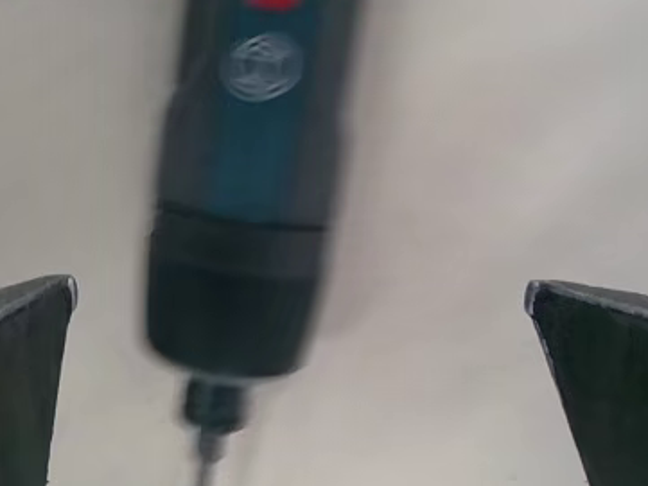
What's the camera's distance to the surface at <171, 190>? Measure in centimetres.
13.8 centimetres
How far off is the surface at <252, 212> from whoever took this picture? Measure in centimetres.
13.4 centimetres
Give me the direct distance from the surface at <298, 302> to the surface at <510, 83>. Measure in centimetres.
6.9 centimetres
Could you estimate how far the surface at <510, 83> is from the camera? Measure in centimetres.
16.0 centimetres
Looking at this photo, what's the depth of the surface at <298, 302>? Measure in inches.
5.6 inches
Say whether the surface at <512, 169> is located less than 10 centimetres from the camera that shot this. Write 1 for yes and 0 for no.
0
